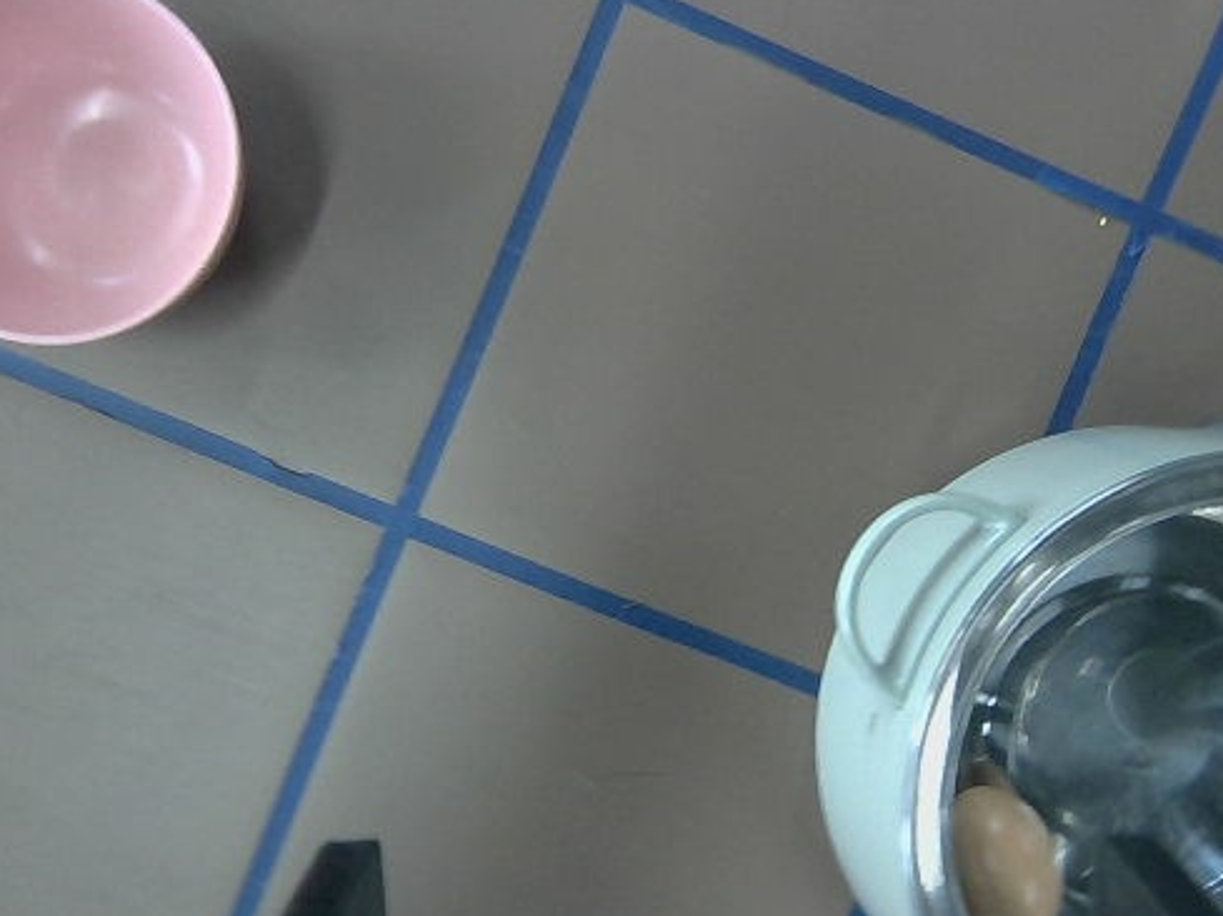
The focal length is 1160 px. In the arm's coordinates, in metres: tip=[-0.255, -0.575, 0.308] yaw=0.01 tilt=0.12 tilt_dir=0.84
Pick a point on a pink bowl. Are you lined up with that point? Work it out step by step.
Pink bowl: at (46, 131)
Going straight down, the gripper lands at: (607, 575)
Error right in the image: about -0.221 m
Error up in the image: about 0.182 m
Image right, in the arm's axes = (cos(yaw), sin(yaw)) = (cos(0.01), sin(0.01)) = (1.000, 0.010)
Image up, in the arm's axes = (-sin(yaw), cos(yaw)) = (-0.010, 1.000)
Move = error right * image right + error up * image up = -0.221 * (1.000, 0.010) + 0.182 * (-0.010, 1.000) = (-0.223, 0.180) m
New position = tip + move = (-0.255, -0.575) + (-0.223, 0.180) = (-0.478, -0.395) m
Length of the move = sqrt((-0.223)^2 + 0.180^2) = 0.287 m
Lined up (within 0.02 m)? 0.287 >= 0.02, so no
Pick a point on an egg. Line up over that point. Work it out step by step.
Egg: at (1009, 864)
Going straight down, the gripper lands at: (607, 575)
Error right in the image: about 0.142 m
Error up in the image: about -0.100 m
Image right, in the arm's axes = (cos(yaw), sin(yaw)) = (cos(0.01), sin(0.01)) = (1.000, 0.010)
Image up, in the arm's axes = (-sin(yaw), cos(yaw)) = (-0.010, 1.000)
Move = error right * image right + error up * image up = 0.142 * (1.000, 0.010) + (-0.100) * (-0.010, 1.000) = (0.143, -0.099) m
New position = tip + move = (-0.255, -0.575) + (0.143, -0.099) = (-0.112, -0.674) m
Length of the move = sqrt(0.143^2 + (-0.099)^2) = 0.174 m
Lined up before moving (within 0.02 m)? 0.174 >= 0.02, so no
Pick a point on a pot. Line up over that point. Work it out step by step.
Pot: at (1164, 631)
Going straight down, the gripper lands at: (607, 575)
Error right in the image: about 0.220 m
Error up in the image: about -0.023 m
Image right, in the arm's axes = (cos(yaw), sin(yaw)) = (cos(0.01), sin(0.01)) = (1.000, 0.010)
Image up, in the arm's axes = (-sin(yaw), cos(yaw)) = (-0.010, 1.000)
Move = error right * image right + error up * image up = 0.220 * (1.000, 0.010) + (-0.023) * (-0.010, 1.000) = (0.220, -0.021) m
New position = tip + move = (-0.255, -0.575) + (0.220, -0.021) = (-0.035, -0.596) m
Length of the move = sqrt(0.220^2 + (-0.021)^2) = 0.221 m
Lined up before moving (within 0.02 m)? 0.221 >= 0.02, so no
